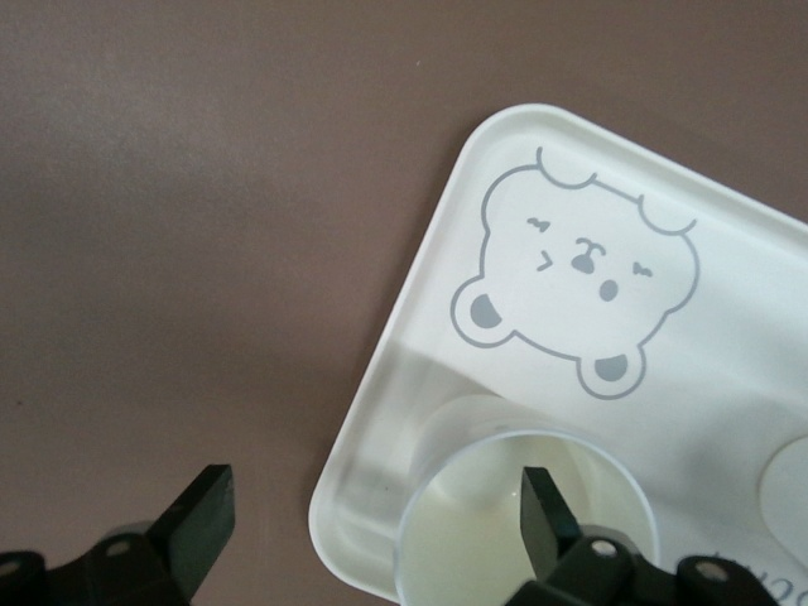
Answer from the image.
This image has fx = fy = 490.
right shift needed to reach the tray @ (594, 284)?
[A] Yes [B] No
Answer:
A
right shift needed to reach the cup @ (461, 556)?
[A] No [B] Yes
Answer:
B
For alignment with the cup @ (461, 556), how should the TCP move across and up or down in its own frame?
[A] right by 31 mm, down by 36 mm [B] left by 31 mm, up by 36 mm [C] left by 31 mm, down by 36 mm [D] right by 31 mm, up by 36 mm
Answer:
A
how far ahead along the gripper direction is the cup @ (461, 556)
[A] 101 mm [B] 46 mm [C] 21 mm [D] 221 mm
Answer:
C
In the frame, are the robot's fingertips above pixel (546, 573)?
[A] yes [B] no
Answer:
A
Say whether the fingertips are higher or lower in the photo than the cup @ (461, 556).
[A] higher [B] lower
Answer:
A
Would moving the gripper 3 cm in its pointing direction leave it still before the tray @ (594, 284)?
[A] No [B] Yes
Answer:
B
